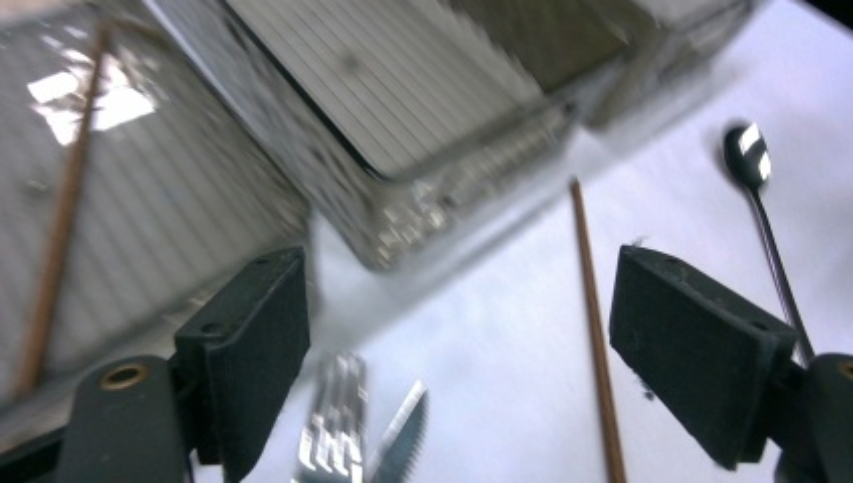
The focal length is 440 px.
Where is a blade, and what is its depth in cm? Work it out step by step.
Location: (393, 465)
Edges: (389, 429), (420, 444)
Size in pixels = √((420 - 389)² + (444 - 429)²) = 34 px
Physical size ≈ 1.4 cm
Distance = focal length × physical size / size in pixels = 440 × 1.4 / 34 = 18.1 cm
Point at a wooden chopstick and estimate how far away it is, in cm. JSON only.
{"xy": [594, 316], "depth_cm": 21.9}
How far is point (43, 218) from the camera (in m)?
0.200
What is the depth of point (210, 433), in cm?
6.6
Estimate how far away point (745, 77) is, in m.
0.339
